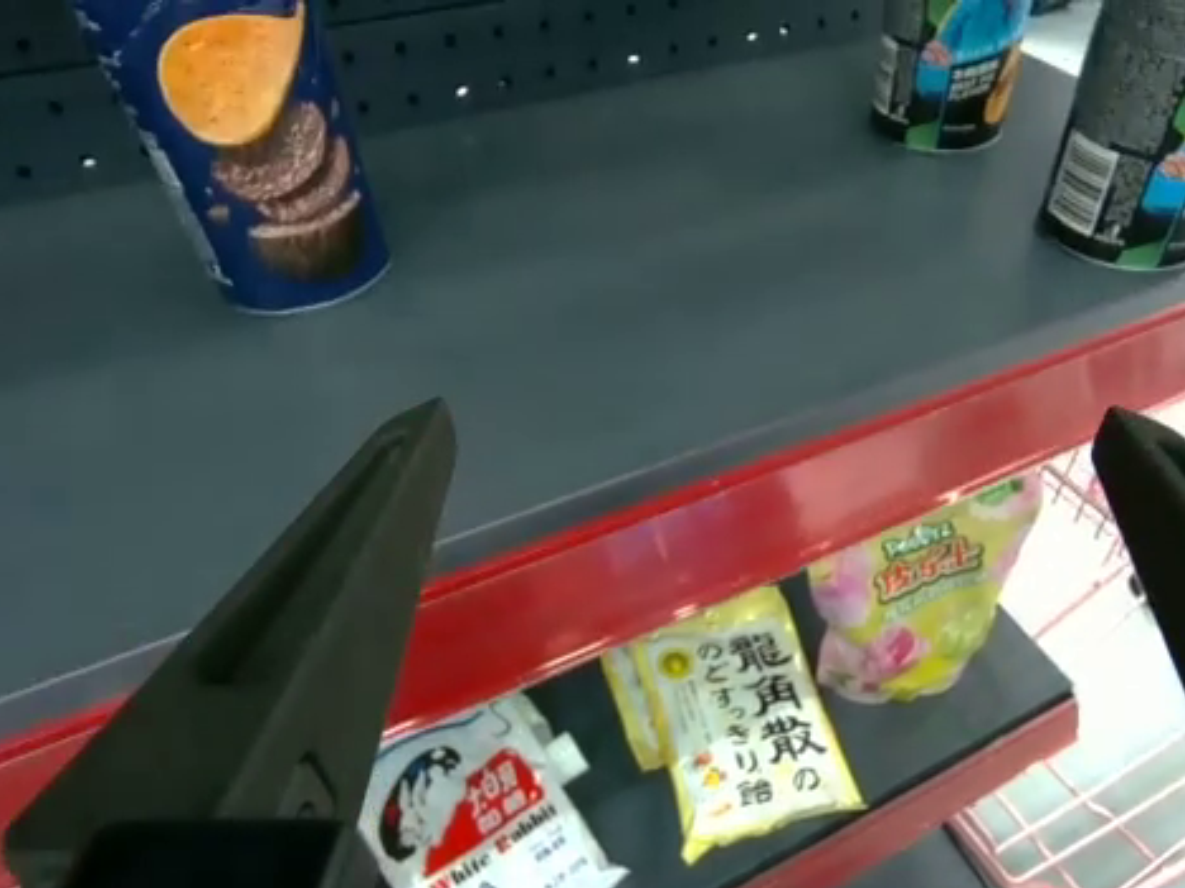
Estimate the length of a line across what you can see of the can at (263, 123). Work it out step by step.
Actual size ≈ 6.4 cm
Edge pixels: (160, 173), (334, 91)
Size in the image = √((334 − 160)² + (173 − 91)²) = 192 px
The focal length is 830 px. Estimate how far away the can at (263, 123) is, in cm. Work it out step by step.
Distance = focal length × actual size / size in the image = 830 × 6.4 / 192 = 27.7 cm
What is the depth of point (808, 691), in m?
0.64
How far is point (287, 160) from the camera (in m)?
0.28
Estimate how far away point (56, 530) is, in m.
0.24
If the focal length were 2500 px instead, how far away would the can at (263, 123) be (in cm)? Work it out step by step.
Distance = focal length × actual size / size in the image = 2500 × 6.4 / 192 = 83.3 cm
